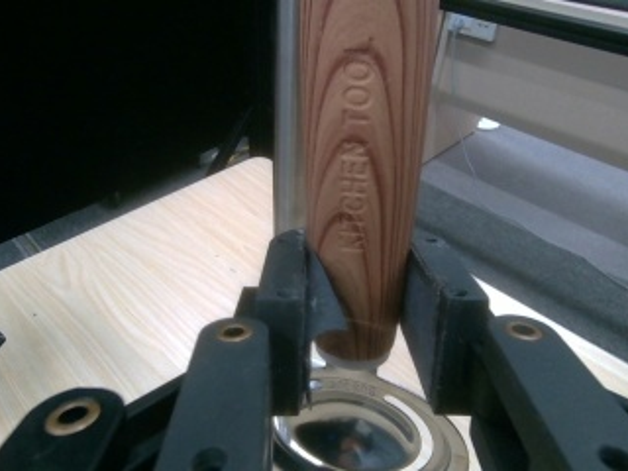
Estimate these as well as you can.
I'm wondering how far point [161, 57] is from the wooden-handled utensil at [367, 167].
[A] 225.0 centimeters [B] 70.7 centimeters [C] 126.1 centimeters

[C] 126.1 centimeters

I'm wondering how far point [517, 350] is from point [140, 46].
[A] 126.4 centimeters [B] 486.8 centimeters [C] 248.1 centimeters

[A] 126.4 centimeters

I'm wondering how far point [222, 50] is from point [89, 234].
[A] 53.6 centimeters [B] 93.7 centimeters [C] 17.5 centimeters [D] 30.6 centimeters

[B] 93.7 centimeters

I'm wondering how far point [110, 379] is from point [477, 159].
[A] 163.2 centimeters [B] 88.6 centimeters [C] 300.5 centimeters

[A] 163.2 centimeters

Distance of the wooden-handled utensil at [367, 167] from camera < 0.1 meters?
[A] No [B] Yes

[B] Yes

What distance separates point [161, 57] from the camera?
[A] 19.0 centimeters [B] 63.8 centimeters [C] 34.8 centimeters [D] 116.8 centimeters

[D] 116.8 centimeters

